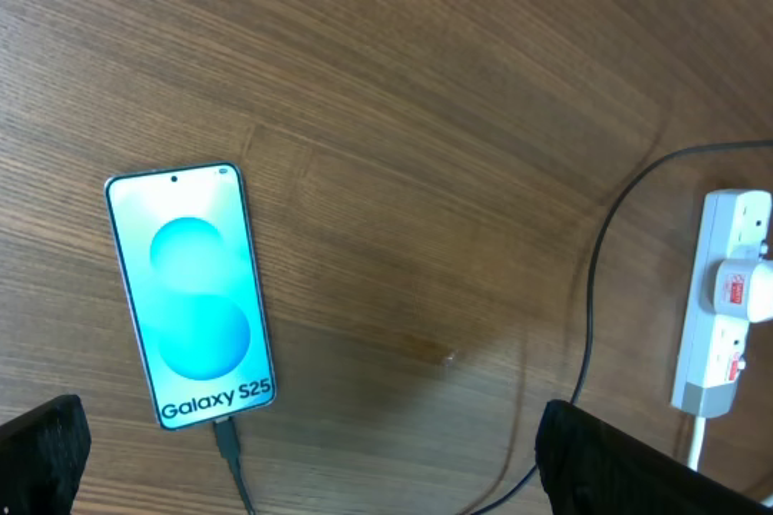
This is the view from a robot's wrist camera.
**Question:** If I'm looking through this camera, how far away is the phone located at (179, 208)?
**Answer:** 247 millimeters

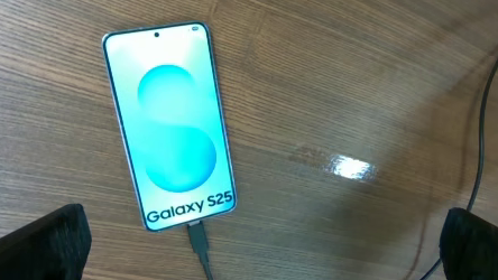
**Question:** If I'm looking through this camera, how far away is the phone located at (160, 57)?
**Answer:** 247 millimeters

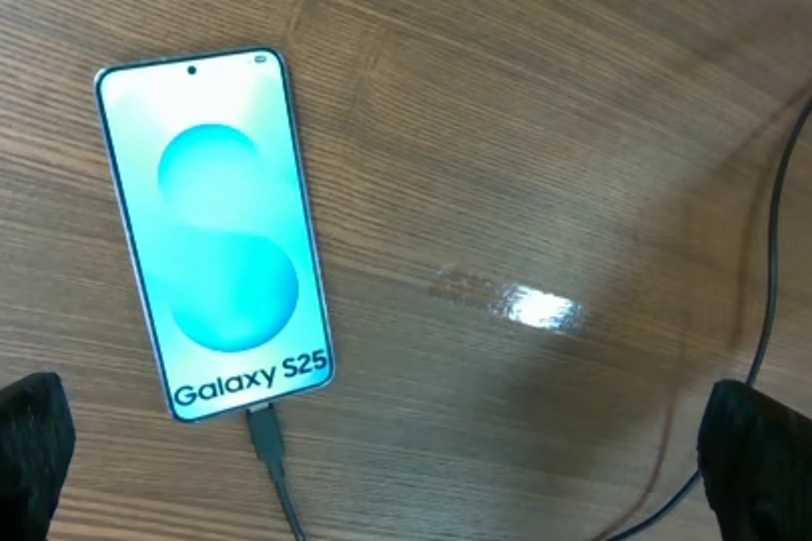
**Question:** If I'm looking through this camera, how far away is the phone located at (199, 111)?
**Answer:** 247 millimeters

